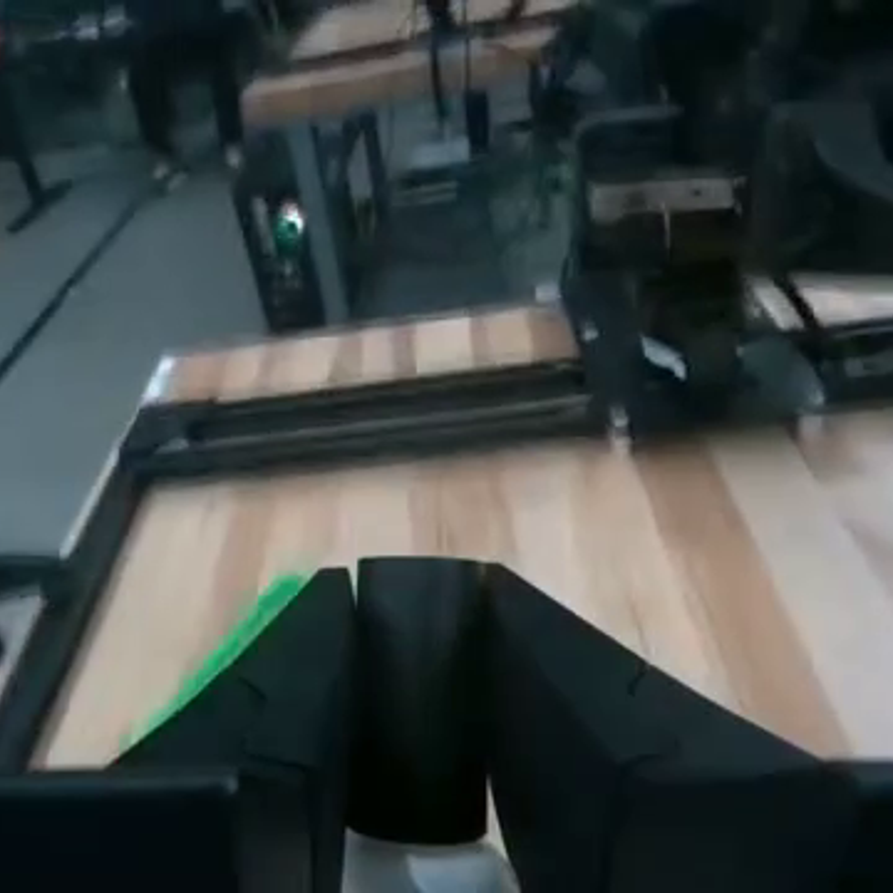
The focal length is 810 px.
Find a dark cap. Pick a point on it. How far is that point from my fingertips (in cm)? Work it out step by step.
Where the fingertips would meet: pixel (417, 595), depth ~ 11.0 cm
Dark cap: pixel (422, 683), depth ~ 8.9 cm
Ahead = object depth - fingertip depth = 8.9 - 11.0 = -2.1 cm
Right of the fingertips ~ -0.1 cm
Down from the fingertips ~ 0.6 cm
Straight-line distance = sqrt(ahead**2 + right**2 + down**2) = sqrt((-2.1)**2 + (-0.1)**2 + 0.6**2) = 2.2 cm
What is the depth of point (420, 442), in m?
0.52
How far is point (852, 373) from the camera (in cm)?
46.8
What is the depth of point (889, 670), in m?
0.33
